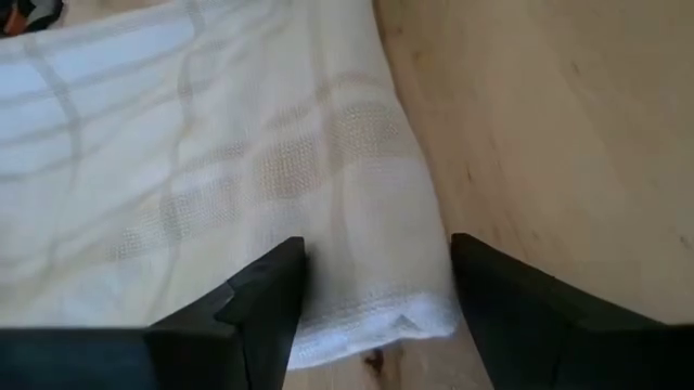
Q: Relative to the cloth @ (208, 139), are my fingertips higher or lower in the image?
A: lower
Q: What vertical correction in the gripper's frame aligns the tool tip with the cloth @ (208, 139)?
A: 2.7 cm up
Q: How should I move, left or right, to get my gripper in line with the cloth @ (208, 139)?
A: left
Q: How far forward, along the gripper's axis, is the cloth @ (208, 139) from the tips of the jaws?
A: 4.6 cm
